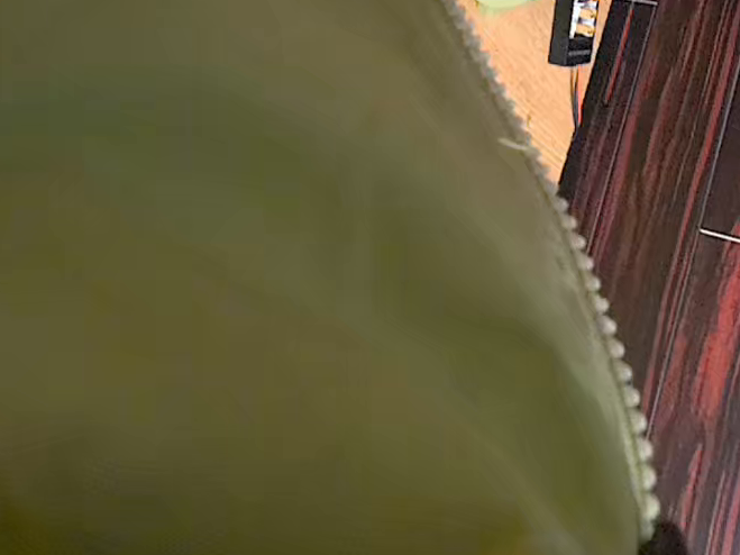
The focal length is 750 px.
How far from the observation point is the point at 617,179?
0.776 meters

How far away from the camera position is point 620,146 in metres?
0.779

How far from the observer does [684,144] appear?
29.17 inches

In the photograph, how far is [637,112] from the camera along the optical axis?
773 mm

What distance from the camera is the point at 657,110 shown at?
76.0 centimetres

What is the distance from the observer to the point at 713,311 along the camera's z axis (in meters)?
0.710
